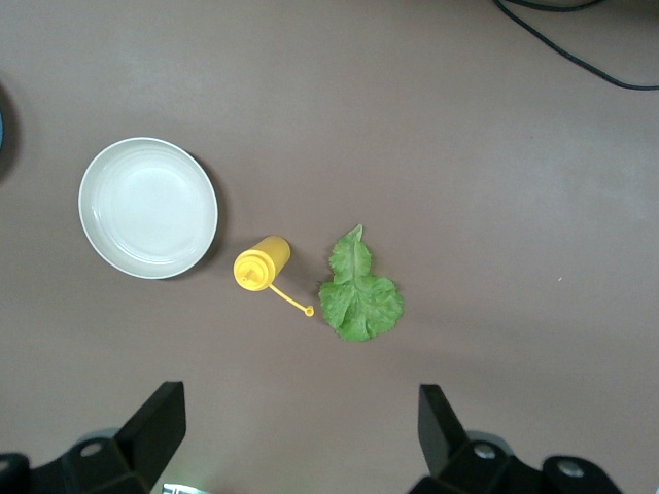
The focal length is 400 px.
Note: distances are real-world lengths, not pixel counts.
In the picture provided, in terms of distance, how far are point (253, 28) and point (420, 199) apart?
1.069ft

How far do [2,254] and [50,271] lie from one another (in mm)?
77

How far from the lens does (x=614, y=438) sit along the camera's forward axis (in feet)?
2.02

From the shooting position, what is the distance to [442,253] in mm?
578

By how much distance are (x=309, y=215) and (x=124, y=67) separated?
32.9 centimetres

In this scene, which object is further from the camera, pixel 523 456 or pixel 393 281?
pixel 523 456

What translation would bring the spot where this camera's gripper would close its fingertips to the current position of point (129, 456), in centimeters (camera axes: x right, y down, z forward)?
(-4.7, -0.1, -5.2)

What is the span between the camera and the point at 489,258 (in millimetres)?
576

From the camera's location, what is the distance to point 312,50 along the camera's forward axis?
53.6 centimetres

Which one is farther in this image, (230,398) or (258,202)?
(230,398)

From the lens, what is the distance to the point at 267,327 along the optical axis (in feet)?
1.99

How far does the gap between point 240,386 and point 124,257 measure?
10.32 inches

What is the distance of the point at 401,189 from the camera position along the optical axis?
1.850 ft

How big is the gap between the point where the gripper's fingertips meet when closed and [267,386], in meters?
0.49

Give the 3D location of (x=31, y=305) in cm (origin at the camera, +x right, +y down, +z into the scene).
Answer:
(-46.7, 8.8, 61.2)

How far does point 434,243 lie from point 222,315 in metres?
0.33

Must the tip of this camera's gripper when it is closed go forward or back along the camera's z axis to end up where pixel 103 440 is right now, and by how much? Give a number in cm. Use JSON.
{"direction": "back", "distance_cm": 5.0}

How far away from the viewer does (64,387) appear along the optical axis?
63.4cm

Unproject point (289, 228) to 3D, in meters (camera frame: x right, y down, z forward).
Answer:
(-0.061, -0.029, 0.579)

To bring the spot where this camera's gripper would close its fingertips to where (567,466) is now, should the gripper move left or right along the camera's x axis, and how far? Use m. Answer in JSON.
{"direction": "right", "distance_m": 0.068}

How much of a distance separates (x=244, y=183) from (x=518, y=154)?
1.266 feet

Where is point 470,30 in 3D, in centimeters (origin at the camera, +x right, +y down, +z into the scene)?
(18.3, -29.1, 52.5)

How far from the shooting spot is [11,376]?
633mm

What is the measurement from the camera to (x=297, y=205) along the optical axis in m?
0.57
